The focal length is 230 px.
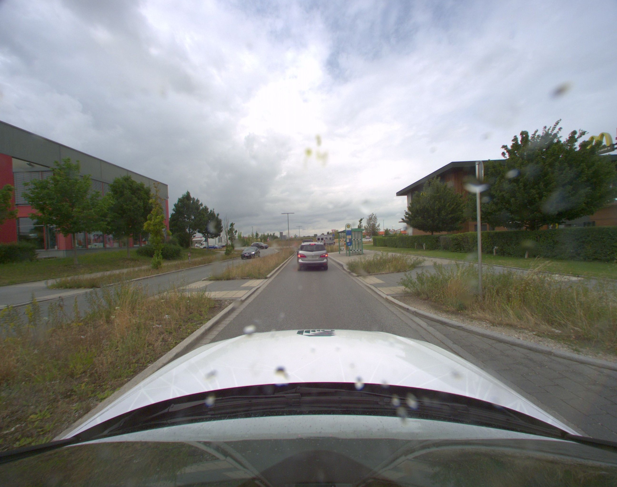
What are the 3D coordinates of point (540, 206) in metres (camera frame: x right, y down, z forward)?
(10.31, -1.61, 10.43)

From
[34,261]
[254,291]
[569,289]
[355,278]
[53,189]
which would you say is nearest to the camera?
[569,289]

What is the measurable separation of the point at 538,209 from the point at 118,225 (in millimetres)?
29285

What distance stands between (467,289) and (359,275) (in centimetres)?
504

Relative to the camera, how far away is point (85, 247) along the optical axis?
83.5ft

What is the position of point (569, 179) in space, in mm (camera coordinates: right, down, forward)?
(11466, -2761, 10307)

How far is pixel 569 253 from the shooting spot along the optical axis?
998cm

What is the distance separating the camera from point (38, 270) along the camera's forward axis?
1528 centimetres

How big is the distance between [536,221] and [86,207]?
90.7ft

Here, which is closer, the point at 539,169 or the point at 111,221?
the point at 539,169

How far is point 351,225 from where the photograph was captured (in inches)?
824

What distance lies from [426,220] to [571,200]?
1128cm

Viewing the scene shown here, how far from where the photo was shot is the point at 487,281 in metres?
5.27

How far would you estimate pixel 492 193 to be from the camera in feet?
39.5

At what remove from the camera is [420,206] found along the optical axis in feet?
68.0

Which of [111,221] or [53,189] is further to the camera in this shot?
[111,221]

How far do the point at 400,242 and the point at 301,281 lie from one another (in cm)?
2226

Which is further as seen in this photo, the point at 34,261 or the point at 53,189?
the point at 34,261

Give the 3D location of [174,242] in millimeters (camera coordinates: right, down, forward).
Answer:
(-18034, 93, 29993)

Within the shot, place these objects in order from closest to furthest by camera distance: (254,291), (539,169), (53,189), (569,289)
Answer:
(569,289)
(254,291)
(539,169)
(53,189)

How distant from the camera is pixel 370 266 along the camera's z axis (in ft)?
35.7

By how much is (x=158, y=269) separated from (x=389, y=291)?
1597 centimetres

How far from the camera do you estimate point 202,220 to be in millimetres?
34627
